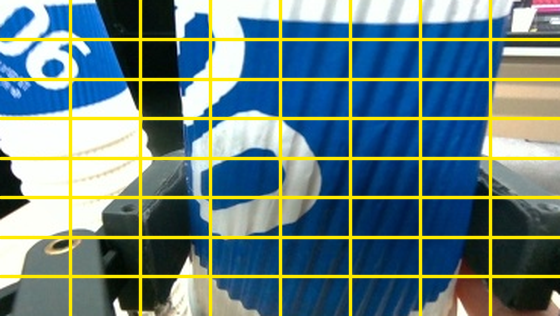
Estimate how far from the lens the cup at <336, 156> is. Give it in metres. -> 0.05
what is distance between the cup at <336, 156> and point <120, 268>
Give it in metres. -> 0.05
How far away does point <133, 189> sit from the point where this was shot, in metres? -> 0.07
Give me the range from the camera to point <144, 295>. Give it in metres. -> 0.07
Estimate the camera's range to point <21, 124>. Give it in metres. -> 0.18
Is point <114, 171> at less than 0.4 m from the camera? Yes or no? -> Yes
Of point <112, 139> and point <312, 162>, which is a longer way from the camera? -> point <112, 139>
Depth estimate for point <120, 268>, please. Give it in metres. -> 0.07
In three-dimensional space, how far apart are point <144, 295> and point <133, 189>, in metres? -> 0.02
